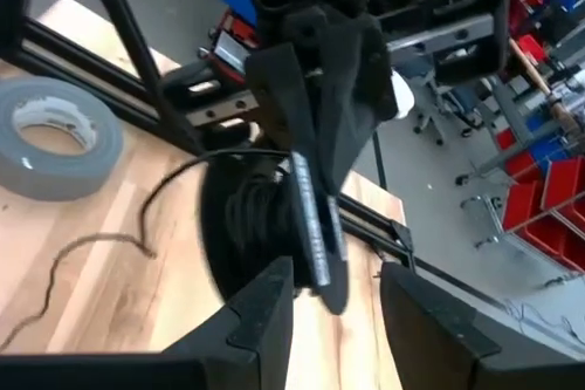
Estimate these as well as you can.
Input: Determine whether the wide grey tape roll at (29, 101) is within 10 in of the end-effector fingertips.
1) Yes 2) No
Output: 2)
